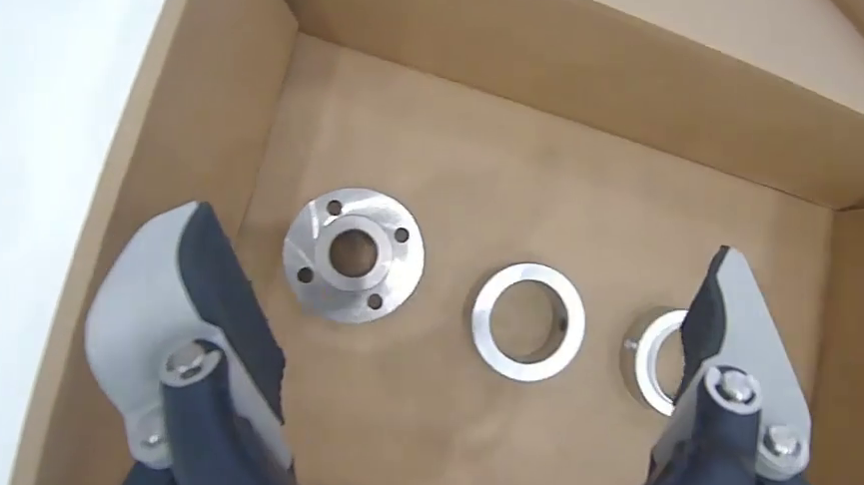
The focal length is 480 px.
> For a 3 cm opening, is the metal flanged bushing located at (355, 247) narrow enough?
Options: Yes | No
No
